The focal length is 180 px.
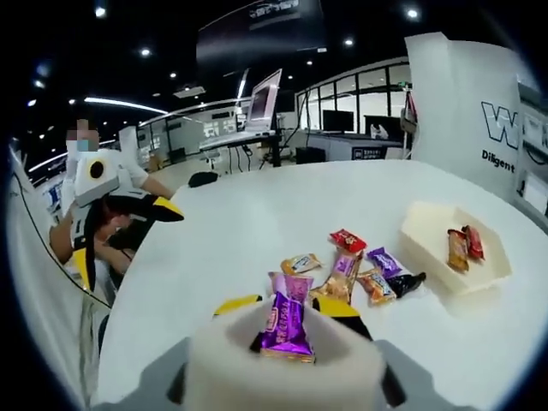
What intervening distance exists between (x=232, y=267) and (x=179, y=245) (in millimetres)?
112

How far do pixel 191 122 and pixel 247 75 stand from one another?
7.116 ft

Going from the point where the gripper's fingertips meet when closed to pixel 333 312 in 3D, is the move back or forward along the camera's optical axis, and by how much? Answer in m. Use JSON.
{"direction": "back", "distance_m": 0.048}

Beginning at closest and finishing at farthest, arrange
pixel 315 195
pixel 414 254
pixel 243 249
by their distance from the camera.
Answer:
pixel 414 254, pixel 243 249, pixel 315 195

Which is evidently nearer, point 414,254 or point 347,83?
point 414,254

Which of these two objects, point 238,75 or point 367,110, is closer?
point 367,110

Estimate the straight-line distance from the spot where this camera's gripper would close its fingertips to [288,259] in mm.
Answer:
89

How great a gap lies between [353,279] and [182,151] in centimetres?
574.4

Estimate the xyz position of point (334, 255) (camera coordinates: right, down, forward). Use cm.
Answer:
(6.3, 5.1, 21.6)

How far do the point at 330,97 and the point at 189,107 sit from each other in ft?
14.107

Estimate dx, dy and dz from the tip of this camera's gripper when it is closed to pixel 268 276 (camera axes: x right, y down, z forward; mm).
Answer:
(-29, 14, 65)

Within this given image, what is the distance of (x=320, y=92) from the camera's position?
4.536 metres

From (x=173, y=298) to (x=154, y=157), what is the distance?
20.688ft

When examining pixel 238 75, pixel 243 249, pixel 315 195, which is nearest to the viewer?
pixel 243 249

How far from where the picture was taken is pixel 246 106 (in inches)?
182.12

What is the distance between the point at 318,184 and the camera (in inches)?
17.61

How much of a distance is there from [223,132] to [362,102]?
12.756 feet

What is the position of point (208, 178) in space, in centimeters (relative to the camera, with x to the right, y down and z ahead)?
(-23.6, -11.4, 51.7)

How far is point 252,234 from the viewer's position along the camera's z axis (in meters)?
0.269

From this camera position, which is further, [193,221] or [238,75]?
[238,75]

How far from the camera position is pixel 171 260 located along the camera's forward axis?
0.215 meters

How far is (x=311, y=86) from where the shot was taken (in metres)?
4.762

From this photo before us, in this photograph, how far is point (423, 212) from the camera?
9.41 inches

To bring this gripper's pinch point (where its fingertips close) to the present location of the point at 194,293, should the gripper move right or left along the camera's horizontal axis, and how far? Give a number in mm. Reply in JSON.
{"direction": "left", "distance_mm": 111}

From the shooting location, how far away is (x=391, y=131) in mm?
2116

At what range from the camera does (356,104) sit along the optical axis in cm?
347.6

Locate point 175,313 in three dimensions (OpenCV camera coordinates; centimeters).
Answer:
(-11.4, 10.3, 14.1)
